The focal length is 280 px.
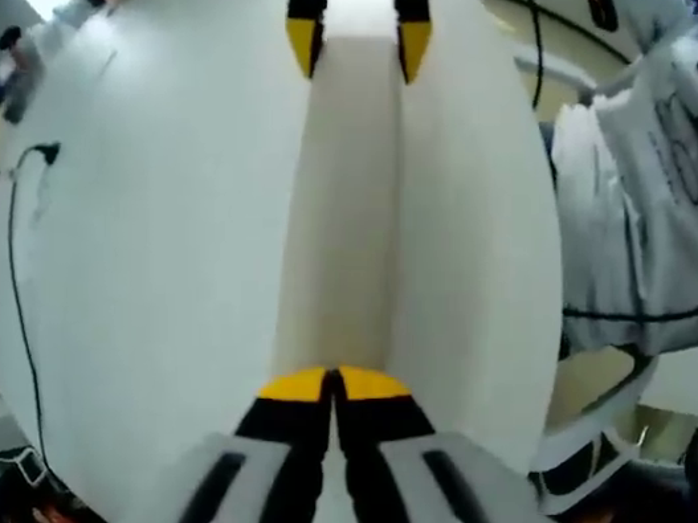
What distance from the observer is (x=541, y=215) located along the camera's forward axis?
6.40 inches

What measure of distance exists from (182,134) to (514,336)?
0.30 m

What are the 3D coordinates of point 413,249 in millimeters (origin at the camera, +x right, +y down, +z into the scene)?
(39, -7, 164)

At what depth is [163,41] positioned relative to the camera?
0.720ft

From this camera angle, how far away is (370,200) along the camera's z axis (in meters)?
0.14

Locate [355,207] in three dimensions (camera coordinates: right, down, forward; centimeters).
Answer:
(0.3, -2.7, 13.6)

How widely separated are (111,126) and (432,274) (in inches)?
14.18

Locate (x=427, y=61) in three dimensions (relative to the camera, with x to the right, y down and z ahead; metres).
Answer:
(0.070, -0.170, 0.186)

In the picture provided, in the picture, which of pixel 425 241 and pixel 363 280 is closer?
pixel 363 280

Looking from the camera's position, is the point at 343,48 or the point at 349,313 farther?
the point at 343,48

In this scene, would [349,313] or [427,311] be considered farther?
[427,311]

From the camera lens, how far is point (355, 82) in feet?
0.47

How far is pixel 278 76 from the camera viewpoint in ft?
0.62

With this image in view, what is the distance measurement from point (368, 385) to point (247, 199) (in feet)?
0.46

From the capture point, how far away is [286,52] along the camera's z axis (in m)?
0.20

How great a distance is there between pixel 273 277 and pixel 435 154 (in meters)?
0.13

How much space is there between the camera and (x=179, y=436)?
0.15 meters

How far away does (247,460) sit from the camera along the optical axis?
0.166ft

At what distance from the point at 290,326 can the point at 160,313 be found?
0.12 meters

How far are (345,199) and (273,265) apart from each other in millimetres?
64

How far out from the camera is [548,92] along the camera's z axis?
32.44 inches
